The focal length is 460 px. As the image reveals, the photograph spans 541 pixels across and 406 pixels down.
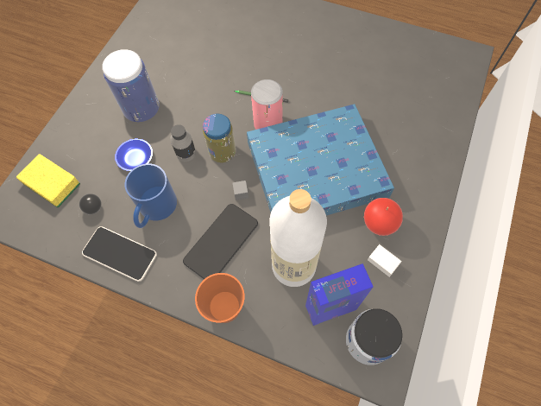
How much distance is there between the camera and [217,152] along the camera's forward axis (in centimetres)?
96.5

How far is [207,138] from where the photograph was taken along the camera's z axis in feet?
3.057

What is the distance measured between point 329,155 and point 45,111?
5.905ft

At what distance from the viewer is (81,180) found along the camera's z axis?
1.000 metres

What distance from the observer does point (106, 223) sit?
37.64 inches

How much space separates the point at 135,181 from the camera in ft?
3.037

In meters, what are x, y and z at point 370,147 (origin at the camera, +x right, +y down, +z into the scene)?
(0.213, -0.119, 0.967)

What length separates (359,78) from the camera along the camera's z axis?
1.103 meters

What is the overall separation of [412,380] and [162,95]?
2.881 ft

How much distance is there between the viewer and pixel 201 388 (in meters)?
1.696

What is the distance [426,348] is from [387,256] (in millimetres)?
271

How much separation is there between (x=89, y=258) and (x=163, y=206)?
18.4 cm

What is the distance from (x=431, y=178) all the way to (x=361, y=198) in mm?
183

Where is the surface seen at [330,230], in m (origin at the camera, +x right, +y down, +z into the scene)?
(0.124, 0.055, 0.940)

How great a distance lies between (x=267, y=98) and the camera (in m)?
0.933

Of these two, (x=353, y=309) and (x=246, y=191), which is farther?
(x=246, y=191)

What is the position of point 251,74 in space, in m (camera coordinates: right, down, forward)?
(-0.047, -0.316, 1.113)

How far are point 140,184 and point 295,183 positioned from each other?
32.2 centimetres

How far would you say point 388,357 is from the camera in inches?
29.76
